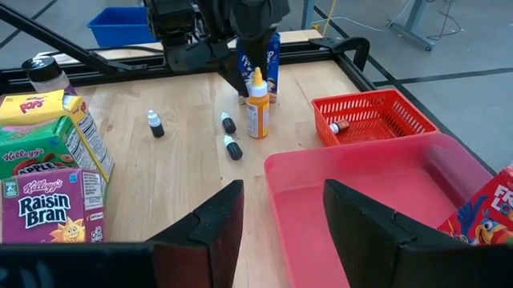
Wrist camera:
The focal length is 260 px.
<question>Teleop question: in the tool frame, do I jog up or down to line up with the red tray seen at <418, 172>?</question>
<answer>For pointing at the red tray seen at <418, 172>, the required vertical shift in the gripper's frame is down.</answer>
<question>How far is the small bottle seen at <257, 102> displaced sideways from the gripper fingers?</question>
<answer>The lateral move that lines the hand up with the small bottle seen at <257, 102> is 0.4 inches left.</answer>
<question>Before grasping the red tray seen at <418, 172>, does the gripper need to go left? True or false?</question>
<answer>False</answer>
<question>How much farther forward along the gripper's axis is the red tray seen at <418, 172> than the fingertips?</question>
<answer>Depth-wise, along the approach, the red tray seen at <418, 172> lies in front of the fingers by 9.5 inches.</answer>
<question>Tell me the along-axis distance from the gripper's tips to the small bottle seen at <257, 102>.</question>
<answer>Looking down the gripper's axis, the fingertips are behind the small bottle seen at <257, 102> by 11.1 inches.</answer>
